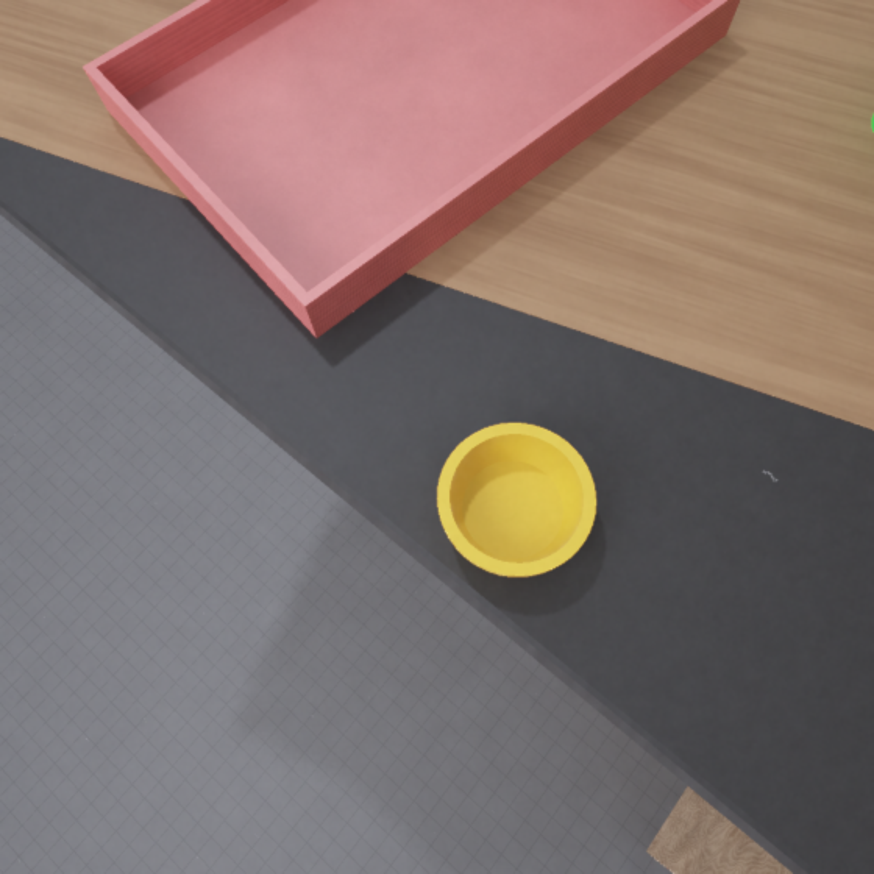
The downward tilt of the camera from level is 69 degrees.
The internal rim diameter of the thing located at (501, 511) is 46 millimeters.
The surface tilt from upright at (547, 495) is 90 degrees.
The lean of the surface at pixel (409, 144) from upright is 90 degrees.
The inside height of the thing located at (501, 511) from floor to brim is 16 millimeters.
